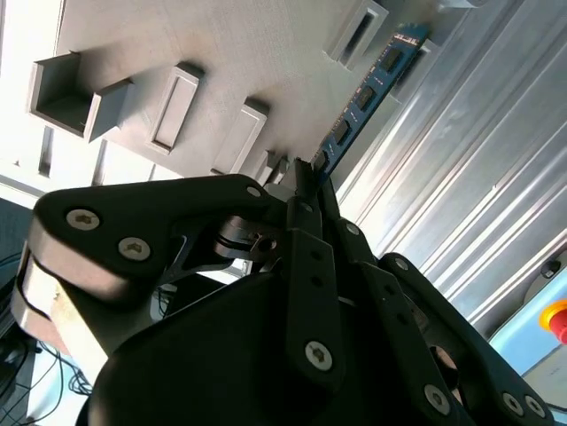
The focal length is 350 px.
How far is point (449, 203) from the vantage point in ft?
0.896

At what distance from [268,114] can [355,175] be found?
7.9 cm

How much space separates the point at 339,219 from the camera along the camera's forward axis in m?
0.136

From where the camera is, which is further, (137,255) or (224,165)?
(224,165)

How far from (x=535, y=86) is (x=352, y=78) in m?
0.121

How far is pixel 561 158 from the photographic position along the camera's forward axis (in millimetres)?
251

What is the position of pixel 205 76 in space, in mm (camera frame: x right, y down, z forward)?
(-49, -85, 223)

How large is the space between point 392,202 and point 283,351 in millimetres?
228

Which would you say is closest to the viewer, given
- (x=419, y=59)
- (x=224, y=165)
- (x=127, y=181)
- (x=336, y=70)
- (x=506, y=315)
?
(x=419, y=59)

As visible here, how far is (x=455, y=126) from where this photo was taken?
9.51 inches

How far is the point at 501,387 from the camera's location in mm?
86

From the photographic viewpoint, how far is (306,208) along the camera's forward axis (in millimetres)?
127

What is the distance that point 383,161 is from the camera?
25.7cm

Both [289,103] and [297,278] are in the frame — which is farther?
[289,103]

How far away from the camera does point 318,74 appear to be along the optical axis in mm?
222

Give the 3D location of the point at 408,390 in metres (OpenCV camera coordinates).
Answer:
(0.025, 0.035, 0.068)

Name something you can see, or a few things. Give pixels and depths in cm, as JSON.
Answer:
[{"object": "grey holder plate", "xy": [205, 36], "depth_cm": 21.1}]
